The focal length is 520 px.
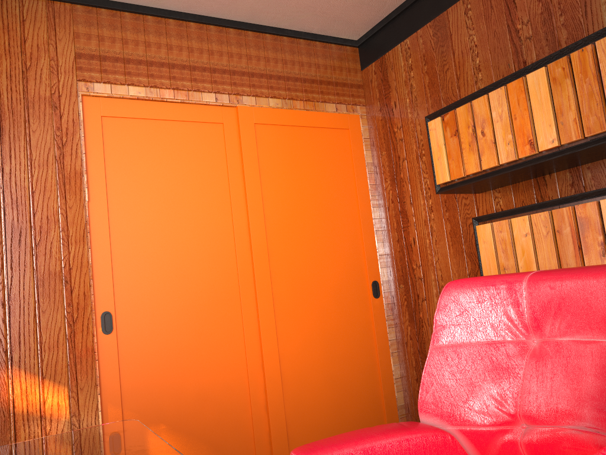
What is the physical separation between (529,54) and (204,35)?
5.70 ft

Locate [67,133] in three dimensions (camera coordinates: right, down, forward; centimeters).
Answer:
(-115, -46, 256)

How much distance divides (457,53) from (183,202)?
166 cm

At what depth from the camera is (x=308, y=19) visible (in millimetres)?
3177

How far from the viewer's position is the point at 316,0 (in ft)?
9.75

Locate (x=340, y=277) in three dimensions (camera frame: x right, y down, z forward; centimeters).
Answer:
(23, 31, 322)

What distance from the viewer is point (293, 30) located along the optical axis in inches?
129

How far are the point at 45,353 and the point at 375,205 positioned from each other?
2068mm

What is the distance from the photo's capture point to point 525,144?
81.7 inches

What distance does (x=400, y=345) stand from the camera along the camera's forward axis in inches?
129

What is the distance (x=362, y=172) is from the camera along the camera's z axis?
3410 mm

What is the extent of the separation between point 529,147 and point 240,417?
6.43ft

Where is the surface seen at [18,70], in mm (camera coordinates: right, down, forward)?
(-1356, -748, 2497)

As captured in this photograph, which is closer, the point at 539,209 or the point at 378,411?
the point at 539,209

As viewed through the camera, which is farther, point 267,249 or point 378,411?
point 378,411

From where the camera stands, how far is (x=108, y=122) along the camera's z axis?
2.72m

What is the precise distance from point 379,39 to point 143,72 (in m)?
1.49

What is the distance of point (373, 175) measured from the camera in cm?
345

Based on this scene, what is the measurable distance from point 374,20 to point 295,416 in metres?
2.42

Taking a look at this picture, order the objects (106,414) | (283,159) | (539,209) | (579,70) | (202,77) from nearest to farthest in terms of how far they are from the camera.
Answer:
(579,70)
(539,209)
(106,414)
(202,77)
(283,159)

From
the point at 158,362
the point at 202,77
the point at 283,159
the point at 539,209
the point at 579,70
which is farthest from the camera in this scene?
the point at 283,159

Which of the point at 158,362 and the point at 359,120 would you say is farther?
the point at 359,120

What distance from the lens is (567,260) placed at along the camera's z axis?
194 cm
